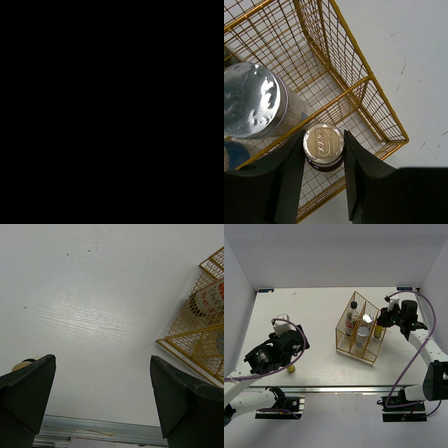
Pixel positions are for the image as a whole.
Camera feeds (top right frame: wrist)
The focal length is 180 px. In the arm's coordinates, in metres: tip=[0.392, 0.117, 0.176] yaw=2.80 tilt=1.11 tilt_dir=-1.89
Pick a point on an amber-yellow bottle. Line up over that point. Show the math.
Amber-yellow bottle: pixel (323, 142)
Going straight down, the gripper lands at: (325, 134)
Gap right in the image ~ 0.002 m
Gap up in the image ~ -0.008 m
Image right, in the arm's axes = (cos(yaw), sin(yaw)) = (cos(2.80), sin(2.80)) = (-0.942, 0.335)
Image up, in the arm's axes = (-sin(yaw), cos(yaw)) = (-0.335, -0.942)
Move = gap right * image right + gap up * image up = 0.002 * (-0.942, 0.335) + (-0.008) * (-0.335, -0.942) = (0.001, 0.008) m
Goal = tip + move = (0.392, 0.117) + (0.001, 0.008) = (0.393, 0.125) m
Length of the move = sqrt(0.001**2 + 0.008**2) = 0.008 m
Lined up already (within 0.02 m)? 0.008 < 0.02, so yes
